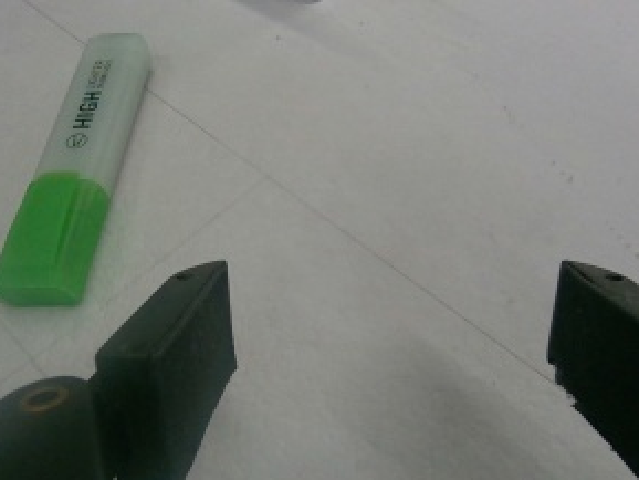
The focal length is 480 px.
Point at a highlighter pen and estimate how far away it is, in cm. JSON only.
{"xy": [45, 262], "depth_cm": 13.9}
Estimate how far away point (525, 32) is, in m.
0.221
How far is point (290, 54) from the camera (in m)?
0.210
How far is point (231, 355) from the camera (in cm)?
9.9
